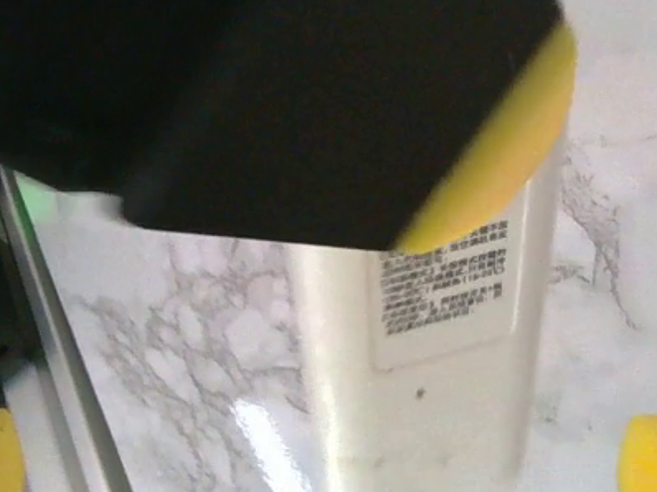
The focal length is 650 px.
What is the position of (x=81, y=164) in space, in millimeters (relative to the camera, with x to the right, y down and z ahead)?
(-30, -10, 77)

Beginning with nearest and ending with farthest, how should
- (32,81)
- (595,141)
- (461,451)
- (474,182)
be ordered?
(32,81), (474,182), (461,451), (595,141)

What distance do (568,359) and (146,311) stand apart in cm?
19.7

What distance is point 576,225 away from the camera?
25.8 cm

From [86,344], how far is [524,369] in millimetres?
251

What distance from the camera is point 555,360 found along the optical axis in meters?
0.245

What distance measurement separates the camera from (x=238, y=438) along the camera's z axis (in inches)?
11.18

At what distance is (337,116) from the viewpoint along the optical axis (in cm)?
7.6

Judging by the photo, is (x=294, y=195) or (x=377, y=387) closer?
(x=294, y=195)

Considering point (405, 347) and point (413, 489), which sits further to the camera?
point (413, 489)

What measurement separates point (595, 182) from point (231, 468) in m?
0.191

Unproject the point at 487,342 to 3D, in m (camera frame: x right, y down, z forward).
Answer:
(0.033, 0.020, 0.137)

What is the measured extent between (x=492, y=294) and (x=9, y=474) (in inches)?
3.51

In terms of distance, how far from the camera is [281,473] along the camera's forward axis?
0.271 m

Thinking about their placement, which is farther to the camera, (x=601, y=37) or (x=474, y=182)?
(x=601, y=37)

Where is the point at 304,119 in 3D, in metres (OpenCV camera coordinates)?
(-0.003, -0.015, 0.075)

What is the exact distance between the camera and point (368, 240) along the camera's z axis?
8.7 cm

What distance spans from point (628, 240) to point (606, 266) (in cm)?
1.3

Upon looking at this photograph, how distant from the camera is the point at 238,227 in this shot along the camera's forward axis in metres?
0.079

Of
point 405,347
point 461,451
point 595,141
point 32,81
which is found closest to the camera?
point 32,81

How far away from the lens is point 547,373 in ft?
0.803

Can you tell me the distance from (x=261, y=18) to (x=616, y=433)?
0.214 m

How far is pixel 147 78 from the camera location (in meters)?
0.071
